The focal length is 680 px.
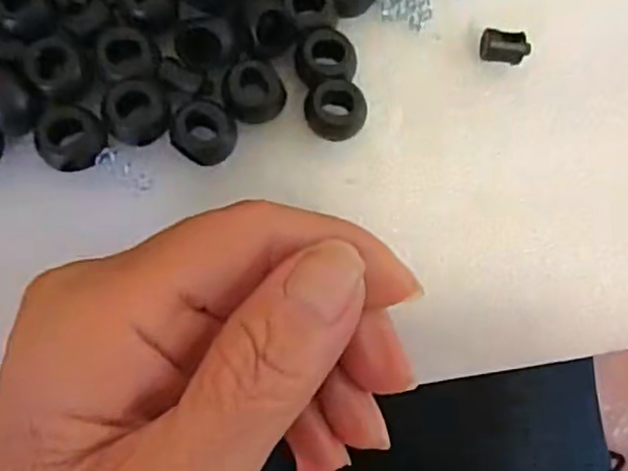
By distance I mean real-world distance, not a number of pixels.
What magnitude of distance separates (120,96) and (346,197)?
0.223 feet

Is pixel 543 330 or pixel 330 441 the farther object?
pixel 543 330

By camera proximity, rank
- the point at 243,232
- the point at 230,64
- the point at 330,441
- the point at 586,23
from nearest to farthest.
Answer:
the point at 243,232
the point at 330,441
the point at 230,64
the point at 586,23

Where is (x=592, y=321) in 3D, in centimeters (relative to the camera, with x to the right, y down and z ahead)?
(8.5, 2.6, 20.0)

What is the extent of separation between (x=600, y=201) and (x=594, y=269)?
2.2 centimetres

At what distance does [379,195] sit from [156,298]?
94mm

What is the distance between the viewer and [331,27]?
20.3 cm

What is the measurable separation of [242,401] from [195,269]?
2.7 centimetres

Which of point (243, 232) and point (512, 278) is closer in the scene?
point (243, 232)

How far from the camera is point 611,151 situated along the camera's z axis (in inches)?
8.23

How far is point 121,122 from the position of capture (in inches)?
7.61

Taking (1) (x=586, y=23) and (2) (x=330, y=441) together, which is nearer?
(2) (x=330, y=441)

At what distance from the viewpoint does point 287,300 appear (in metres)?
0.134

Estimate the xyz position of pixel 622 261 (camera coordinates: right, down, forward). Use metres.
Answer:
(0.096, 0.008, 0.204)

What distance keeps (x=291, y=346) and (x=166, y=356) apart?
0.024 metres

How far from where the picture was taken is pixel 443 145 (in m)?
0.208

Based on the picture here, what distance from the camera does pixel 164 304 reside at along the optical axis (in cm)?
13.0

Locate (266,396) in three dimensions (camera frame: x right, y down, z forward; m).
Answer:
(-0.008, 0.030, 0.126)

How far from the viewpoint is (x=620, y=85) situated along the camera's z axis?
0.214 metres

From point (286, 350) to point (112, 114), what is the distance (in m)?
0.097

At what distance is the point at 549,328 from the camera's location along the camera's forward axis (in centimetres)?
20.0

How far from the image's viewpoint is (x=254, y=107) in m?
0.197

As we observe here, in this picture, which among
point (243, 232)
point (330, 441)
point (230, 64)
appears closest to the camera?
point (243, 232)
